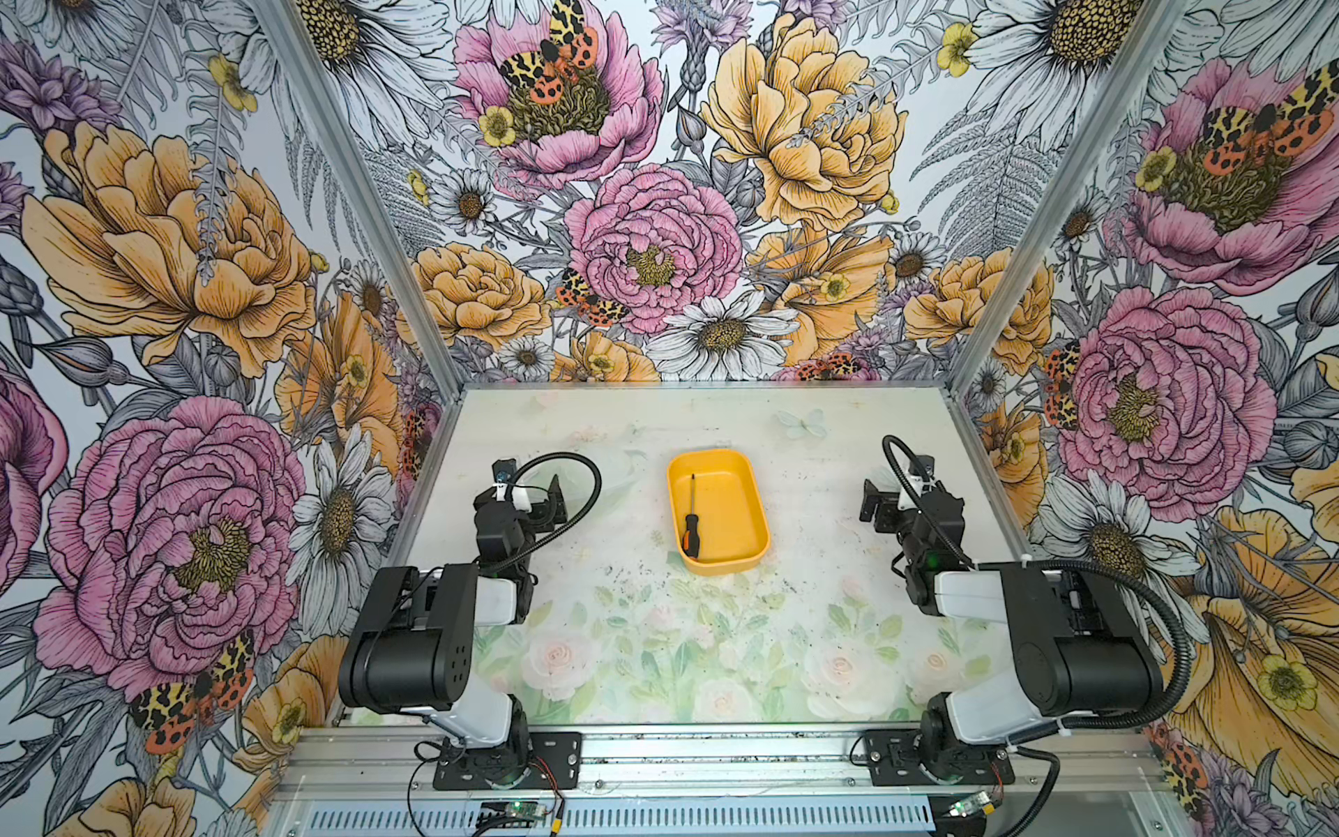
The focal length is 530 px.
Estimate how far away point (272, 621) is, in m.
0.726
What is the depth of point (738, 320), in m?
1.146
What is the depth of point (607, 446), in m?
1.134
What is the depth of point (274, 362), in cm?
73.0
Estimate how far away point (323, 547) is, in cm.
82.9
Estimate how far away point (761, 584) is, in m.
0.931
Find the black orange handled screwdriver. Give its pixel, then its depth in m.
(691, 546), 0.958 m
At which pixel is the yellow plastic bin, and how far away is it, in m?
(721, 487), 1.056 m
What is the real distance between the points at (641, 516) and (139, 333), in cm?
72.0
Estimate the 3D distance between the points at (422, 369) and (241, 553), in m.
0.556
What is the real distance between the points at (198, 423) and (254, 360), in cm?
11.5
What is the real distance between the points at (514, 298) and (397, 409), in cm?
32.1
